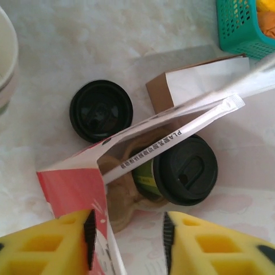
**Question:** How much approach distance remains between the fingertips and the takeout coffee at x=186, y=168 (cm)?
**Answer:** Around 14.8 cm

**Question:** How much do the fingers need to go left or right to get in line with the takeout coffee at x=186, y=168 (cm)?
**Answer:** Right 6.5 cm

